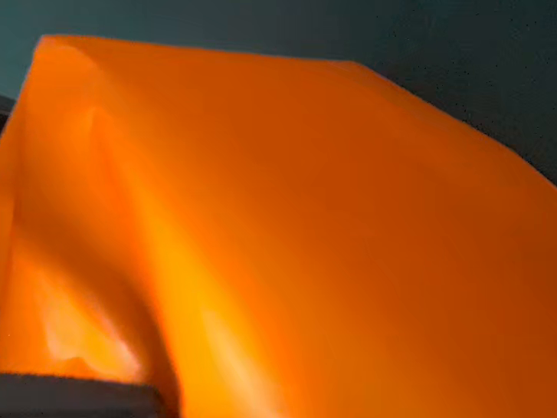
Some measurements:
The actual distance between the spot at 199,344 and the spot at 457,50 is close to 141 mm.
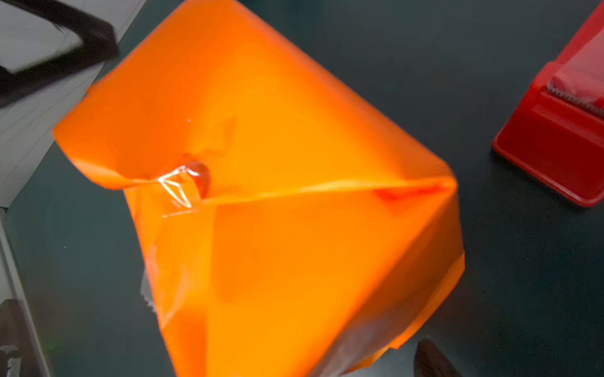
The actual distance between the spot at 55,221 and the spot at 147,222 is close to 454 mm.
